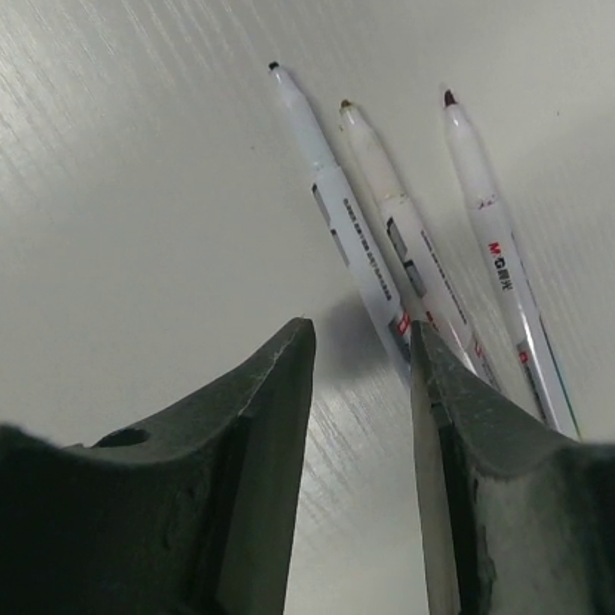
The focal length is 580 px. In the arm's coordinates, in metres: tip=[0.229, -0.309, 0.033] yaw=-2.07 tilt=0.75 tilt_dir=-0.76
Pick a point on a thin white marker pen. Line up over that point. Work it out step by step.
Thin white marker pen: pixel (332, 191)
Where the gripper would land: (375, 319)
Gap right in the picture: about -0.012 m
Gap up in the picture: about 0.037 m
Picture right, in the arm's axes = (cos(yaw), sin(yaw)) = (cos(-2.07), sin(-2.07)) = (-0.479, -0.878)
Picture up, in the arm's axes = (-sin(yaw), cos(yaw)) = (0.878, -0.479)
Move = gap right * picture right + gap up * picture up = -0.012 * (-0.479, -0.878) + 0.037 * (0.878, -0.479) = (0.038, -0.007) m
Target = tip + move = (0.229, -0.309) + (0.038, -0.007) = (0.267, -0.316) m
Length of the move = sqrt(0.038^2 + (-0.007)^2) = 0.039 m
Lined up already (within 0.02 m)? 0.039 >= 0.02, so no
